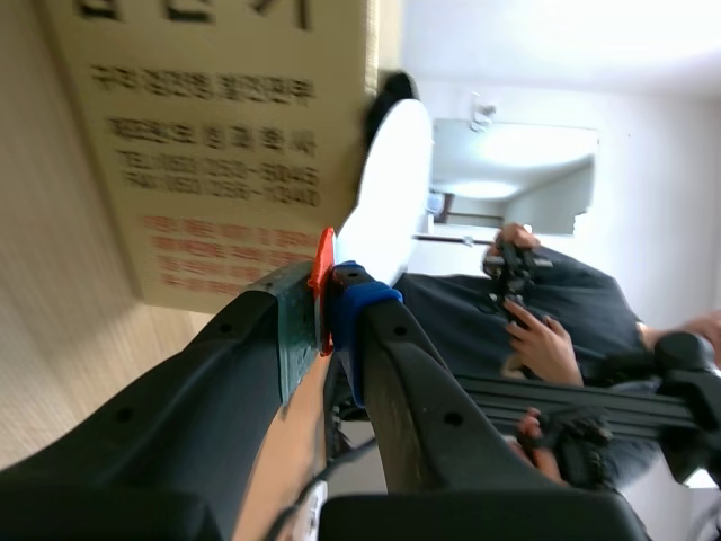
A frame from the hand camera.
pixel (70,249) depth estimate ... 15.5 cm.
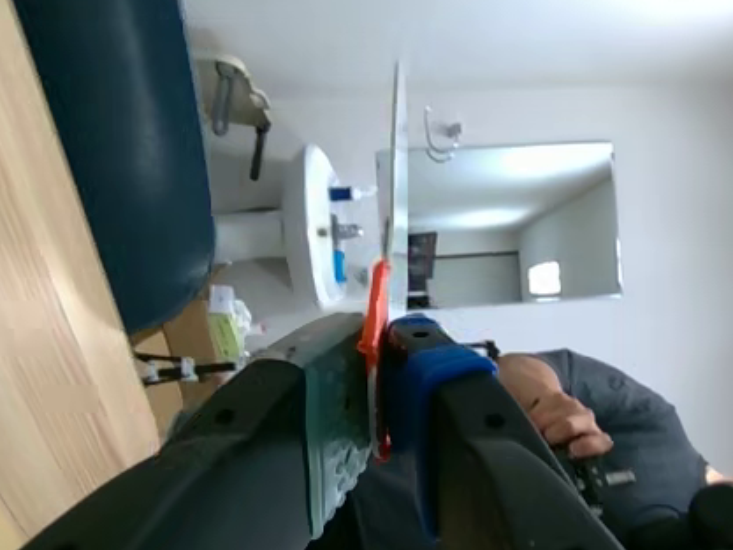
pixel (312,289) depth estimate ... 232.3 cm.
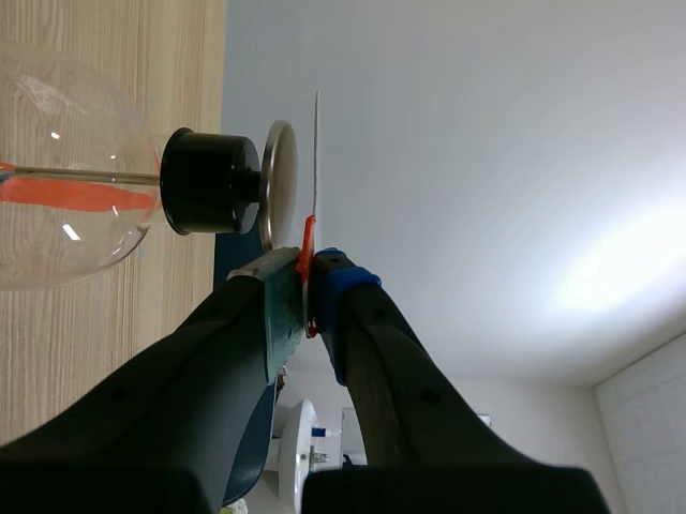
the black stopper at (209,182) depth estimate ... 14.3 cm.
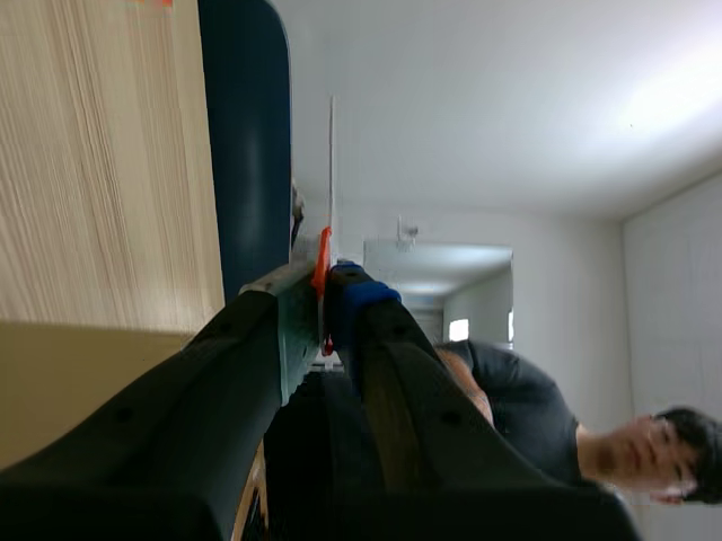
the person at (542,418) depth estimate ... 92.7 cm.
